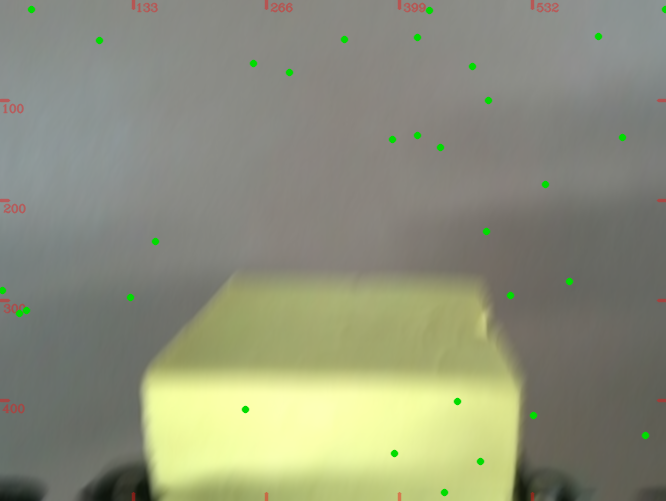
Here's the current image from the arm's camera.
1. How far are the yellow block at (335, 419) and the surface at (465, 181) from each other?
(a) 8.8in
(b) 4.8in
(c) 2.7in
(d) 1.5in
a
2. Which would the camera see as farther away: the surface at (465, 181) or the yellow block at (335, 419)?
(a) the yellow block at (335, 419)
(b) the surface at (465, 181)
b
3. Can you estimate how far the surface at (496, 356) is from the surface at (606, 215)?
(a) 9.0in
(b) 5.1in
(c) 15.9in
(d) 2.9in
a
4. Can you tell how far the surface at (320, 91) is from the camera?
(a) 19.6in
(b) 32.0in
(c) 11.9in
c
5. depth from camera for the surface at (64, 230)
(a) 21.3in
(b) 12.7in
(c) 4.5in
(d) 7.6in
b
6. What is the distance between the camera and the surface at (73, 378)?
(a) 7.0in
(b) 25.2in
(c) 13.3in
c
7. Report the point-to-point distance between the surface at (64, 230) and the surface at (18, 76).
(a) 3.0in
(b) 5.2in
a
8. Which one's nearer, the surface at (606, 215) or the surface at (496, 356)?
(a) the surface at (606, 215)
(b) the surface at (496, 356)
b
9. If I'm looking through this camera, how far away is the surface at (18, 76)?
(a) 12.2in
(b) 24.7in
a
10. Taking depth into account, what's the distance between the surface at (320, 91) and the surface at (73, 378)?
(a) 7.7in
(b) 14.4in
a
